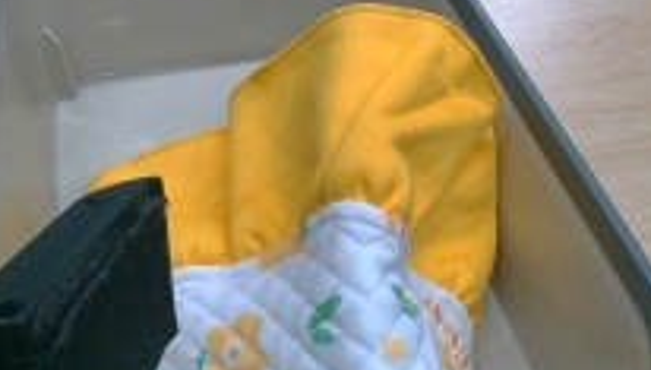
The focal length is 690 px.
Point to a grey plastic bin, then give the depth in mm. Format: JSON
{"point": [614, 320], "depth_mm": 213}
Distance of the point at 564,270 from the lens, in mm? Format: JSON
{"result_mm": 238}
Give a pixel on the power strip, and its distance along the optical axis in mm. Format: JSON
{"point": null, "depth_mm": null}
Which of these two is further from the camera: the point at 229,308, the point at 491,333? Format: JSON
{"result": "point at 491,333"}
